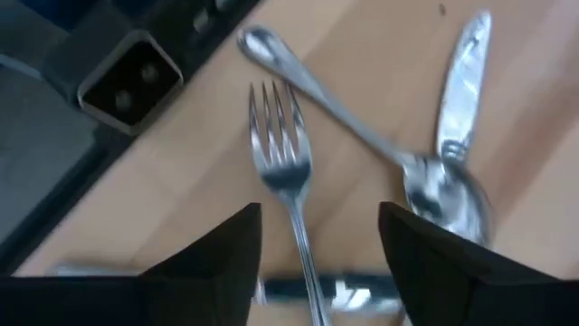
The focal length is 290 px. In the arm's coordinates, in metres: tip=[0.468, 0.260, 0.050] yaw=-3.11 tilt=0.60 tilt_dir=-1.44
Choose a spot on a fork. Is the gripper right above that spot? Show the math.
Fork: at (285, 172)
Going straight down, the gripper lands at: (316, 219)
Gap right in the image ≈ -0.016 m
Gap up in the image ≈ 0.026 m
Image right, in the arm's axes = (cos(yaw), sin(yaw)) = (cos(-3.11), sin(-3.11)) = (-1.000, -0.032)
Image up, in the arm's axes = (-sin(yaw), cos(yaw)) = (0.032, -1.000)
Move = gap right * image right + gap up * image up = -0.016 * (-1.000, -0.032) + 0.026 * (0.032, -1.000) = (0.017, -0.025) m
New position = tip + move = (0.468, 0.260) + (0.017, -0.025) = (0.485, 0.235) m
Length of the move = sqrt(0.017^2 + (-0.025)^2) = 0.030 m
Lined up (within 0.02 m)? 0.030 >= 0.02, so no
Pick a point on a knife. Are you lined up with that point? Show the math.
Knife: at (463, 77)
Going straight down, the gripper lands at: (316, 219)
Gap right in the image ≈ 0.082 m
Gap up in the image ≈ 0.077 m
Image right, in the arm's axes = (cos(yaw), sin(yaw)) = (cos(-3.11), sin(-3.11)) = (-1.000, -0.032)
Image up, in the arm's axes = (-sin(yaw), cos(yaw)) = (0.032, -1.000)
Move = gap right * image right + gap up * image up = 0.082 * (-1.000, -0.032) + 0.077 * (0.032, -1.000) = (-0.080, -0.080) m
New position = tip + move = (0.468, 0.260) + (-0.080, -0.080) = (0.388, 0.180) m
Length of the move = sqrt((-0.080)^2 + (-0.080)^2) = 0.113 m
Lined up (within 0.02 m)? 0.113 >= 0.02, so no
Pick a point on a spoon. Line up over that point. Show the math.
Spoon: at (434, 185)
Going straight down, the gripper lands at: (316, 219)
Gap right in the image ≈ 0.061 m
Gap up in the image ≈ 0.018 m
Image right, in the arm's axes = (cos(yaw), sin(yaw)) = (cos(-3.11), sin(-3.11)) = (-1.000, -0.032)
Image up, in the arm's axes = (-sin(yaw), cos(yaw)) = (0.032, -1.000)
Move = gap right * image right + gap up * image up = 0.061 * (-1.000, -0.032) + 0.018 * (0.032, -1.000) = (-0.060, -0.020) m
New position = tip + move = (0.468, 0.260) + (-0.060, -0.020) = (0.408, 0.240) m
Length of the move = sqrt((-0.060)^2 + (-0.020)^2) = 0.063 m
Lined up before the move (within 0.02 m)? 0.063 >= 0.02, so no
